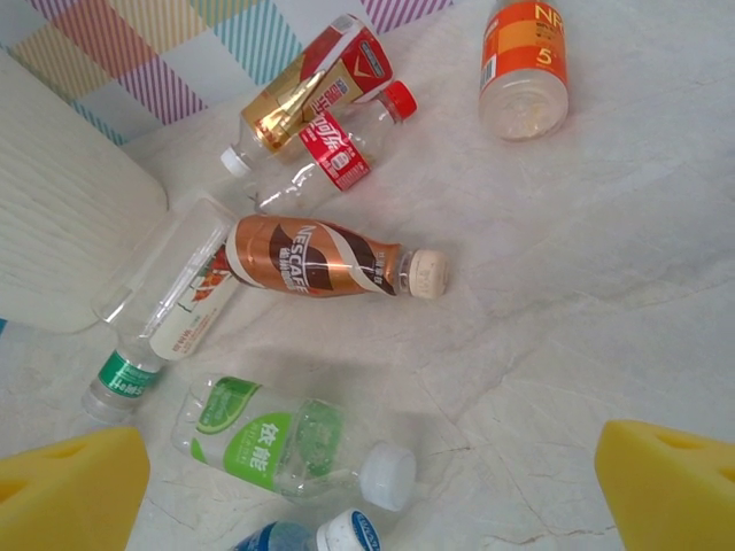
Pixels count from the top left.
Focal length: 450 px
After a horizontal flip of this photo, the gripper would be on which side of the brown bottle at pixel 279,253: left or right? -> Left
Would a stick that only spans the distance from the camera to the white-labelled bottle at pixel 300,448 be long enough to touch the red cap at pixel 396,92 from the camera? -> No
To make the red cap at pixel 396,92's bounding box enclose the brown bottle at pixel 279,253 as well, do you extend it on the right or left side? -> Left
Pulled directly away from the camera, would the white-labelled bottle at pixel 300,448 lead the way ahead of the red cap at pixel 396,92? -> No
